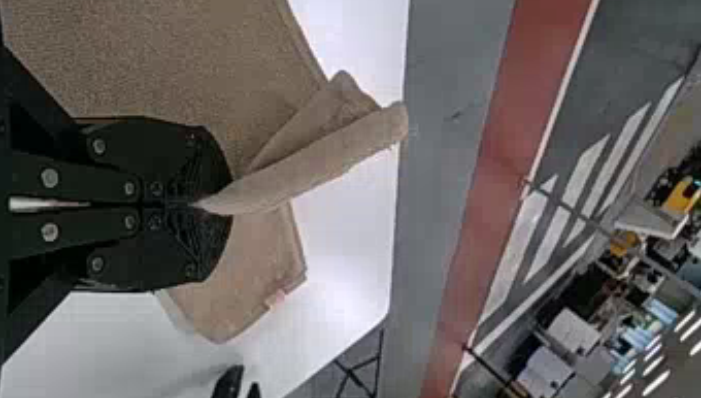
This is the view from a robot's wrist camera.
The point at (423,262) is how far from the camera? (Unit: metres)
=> Approximately 3.074 metres.
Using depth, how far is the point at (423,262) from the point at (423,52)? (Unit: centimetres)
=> Close to 163.1 centimetres.
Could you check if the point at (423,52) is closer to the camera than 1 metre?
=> No
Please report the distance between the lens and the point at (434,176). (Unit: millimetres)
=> That's 2476 millimetres.
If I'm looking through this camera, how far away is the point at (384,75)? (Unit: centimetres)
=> Maybe 53.3 centimetres.
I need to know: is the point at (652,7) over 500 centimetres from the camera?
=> No
